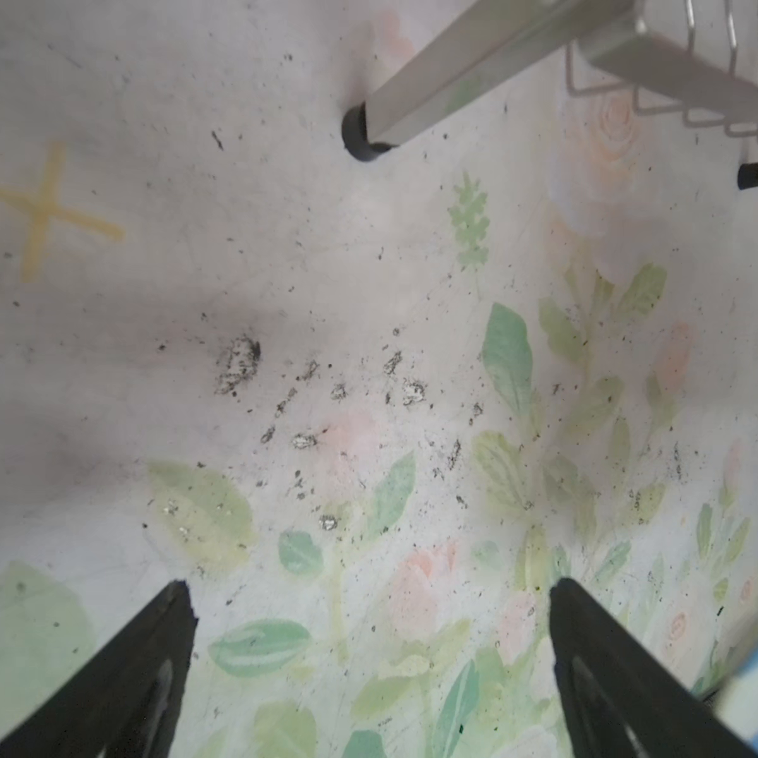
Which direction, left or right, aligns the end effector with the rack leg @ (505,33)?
right

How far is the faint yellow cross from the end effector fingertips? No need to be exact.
approx. 12 centimetres

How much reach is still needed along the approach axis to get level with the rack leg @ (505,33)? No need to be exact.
approx. 4 centimetres

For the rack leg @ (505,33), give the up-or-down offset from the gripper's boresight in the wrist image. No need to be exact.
up 11 centimetres

